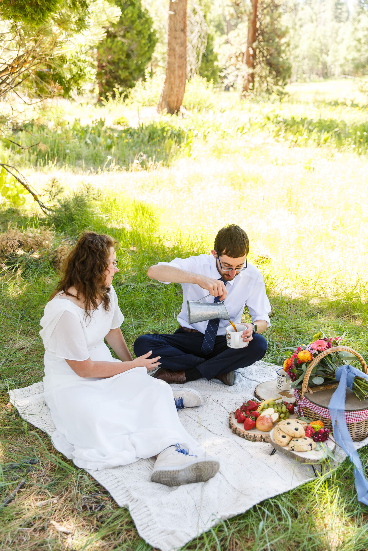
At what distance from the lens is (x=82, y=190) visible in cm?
572

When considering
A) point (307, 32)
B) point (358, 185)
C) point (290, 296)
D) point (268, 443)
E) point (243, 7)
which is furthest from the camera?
point (307, 32)

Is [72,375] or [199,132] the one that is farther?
[199,132]

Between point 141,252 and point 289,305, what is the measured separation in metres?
1.72

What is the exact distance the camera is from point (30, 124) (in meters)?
10.1

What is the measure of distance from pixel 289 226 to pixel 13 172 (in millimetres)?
4294

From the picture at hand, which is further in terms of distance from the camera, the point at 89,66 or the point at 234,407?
the point at 89,66

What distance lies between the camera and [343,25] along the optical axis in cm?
6412

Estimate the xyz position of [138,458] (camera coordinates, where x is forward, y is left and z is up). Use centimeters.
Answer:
(225, 24, -96)

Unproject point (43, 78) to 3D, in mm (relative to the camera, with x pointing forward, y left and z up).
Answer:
(4742, 1543, 2171)

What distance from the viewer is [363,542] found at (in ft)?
5.93

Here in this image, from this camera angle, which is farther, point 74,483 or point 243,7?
point 243,7

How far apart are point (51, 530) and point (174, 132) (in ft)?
29.7

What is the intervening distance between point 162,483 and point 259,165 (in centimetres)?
637

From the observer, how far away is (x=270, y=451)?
2367 mm

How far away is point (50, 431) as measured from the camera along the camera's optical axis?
8.23 feet

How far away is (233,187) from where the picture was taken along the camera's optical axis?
6.65 meters

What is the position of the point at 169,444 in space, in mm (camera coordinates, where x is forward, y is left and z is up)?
(2180, 72, -858)

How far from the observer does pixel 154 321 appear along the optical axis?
3.98 m

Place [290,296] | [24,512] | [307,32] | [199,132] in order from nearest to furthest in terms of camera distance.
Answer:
[24,512]
[290,296]
[199,132]
[307,32]

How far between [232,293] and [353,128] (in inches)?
349

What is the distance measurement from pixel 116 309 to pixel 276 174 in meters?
4.89

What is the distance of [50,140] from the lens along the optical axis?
29.1ft
